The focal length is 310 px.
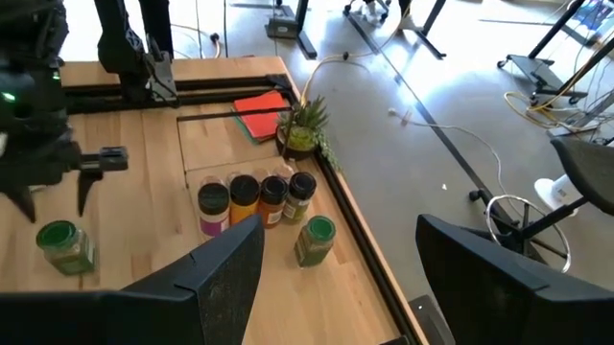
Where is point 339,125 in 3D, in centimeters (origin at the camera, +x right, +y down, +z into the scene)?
(17.3, -31.9, 206.7)

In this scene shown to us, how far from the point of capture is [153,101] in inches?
28.84

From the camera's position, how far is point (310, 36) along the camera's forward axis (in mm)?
2704

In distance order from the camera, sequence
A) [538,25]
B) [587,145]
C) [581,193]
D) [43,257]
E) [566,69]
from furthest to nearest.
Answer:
1. [538,25]
2. [566,69]
3. [587,145]
4. [581,193]
5. [43,257]

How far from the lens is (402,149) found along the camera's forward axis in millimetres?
2046

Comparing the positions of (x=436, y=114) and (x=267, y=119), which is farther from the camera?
(x=436, y=114)

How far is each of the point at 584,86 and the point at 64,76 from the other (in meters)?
3.91

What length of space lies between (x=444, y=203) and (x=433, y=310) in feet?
3.47

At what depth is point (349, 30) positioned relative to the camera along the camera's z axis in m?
2.94

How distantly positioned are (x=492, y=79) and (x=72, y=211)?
11.125 ft

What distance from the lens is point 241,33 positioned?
2521mm

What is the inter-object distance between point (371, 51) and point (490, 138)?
1.25 m

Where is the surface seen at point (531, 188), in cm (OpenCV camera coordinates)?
(148.7, 10.4, 210.6)

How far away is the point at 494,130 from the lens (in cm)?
243.1

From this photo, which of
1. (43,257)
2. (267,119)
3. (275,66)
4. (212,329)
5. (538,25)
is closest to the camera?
(212,329)

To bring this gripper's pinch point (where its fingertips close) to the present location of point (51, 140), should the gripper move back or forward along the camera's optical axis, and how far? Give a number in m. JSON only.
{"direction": "forward", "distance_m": 0.248}

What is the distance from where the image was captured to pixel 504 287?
0.211 feet

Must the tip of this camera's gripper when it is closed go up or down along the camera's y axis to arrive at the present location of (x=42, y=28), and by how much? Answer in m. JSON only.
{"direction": "up", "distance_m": 0.173}

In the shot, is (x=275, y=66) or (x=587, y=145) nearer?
(x=275, y=66)

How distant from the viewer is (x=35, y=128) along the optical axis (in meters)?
0.35

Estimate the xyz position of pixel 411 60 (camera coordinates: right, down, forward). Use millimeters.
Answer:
(895, -1027, 2833)

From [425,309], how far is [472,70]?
2.81m

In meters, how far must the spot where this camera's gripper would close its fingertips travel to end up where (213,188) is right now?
0.38

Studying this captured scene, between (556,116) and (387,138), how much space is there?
1829 mm

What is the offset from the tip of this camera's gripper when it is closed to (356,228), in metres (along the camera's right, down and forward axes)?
(0.080, 0.097, 0.539)

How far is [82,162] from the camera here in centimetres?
40.0

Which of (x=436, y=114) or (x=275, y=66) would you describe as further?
(x=436, y=114)
